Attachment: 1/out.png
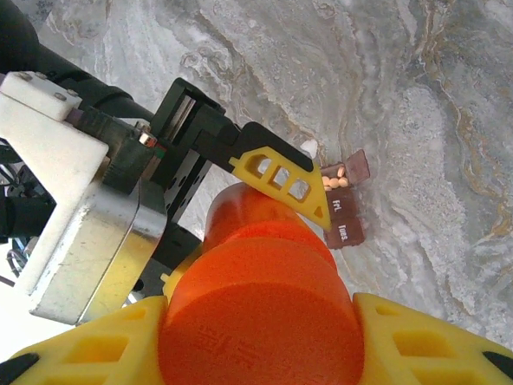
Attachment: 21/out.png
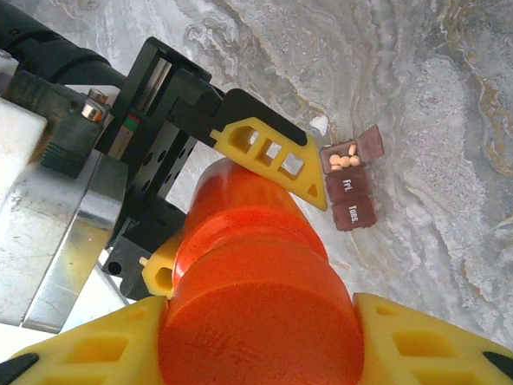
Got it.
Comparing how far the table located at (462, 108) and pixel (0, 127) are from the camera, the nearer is pixel (0, 127).
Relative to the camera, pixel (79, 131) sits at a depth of 7.8 cm.
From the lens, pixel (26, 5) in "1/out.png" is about 60.0 cm away.
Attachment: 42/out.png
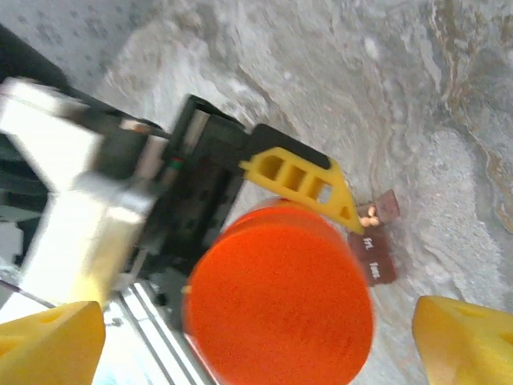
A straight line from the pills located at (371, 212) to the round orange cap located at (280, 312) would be 30.8 cm long.
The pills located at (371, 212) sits 37.2 cm from the camera.
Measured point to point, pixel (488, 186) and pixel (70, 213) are 37.1 cm apart.
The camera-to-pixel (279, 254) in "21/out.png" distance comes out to 7.5 cm.
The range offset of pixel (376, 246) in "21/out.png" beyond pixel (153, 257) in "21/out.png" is 19.3 cm.
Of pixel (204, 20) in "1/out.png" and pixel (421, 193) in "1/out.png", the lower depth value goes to pixel (421, 193) in "1/out.png".
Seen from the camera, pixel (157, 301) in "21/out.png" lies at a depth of 8.5 cm.
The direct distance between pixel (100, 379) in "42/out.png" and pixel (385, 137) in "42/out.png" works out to 55.7 cm.
